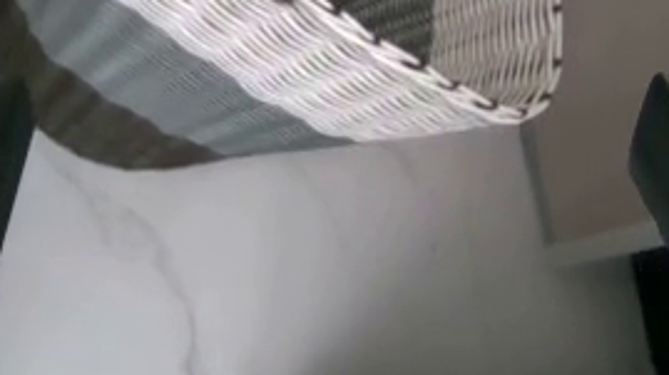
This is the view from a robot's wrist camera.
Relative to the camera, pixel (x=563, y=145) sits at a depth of 125.2 centimetres.
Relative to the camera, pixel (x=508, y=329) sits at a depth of 119.1 centimetres.
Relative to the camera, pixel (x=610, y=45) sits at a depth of 120.5 centimetres.
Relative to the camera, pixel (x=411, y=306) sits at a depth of 109.1 centimetres.
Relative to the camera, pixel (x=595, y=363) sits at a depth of 128.5 centimetres.
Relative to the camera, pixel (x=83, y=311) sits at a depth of 82.8 centimetres.
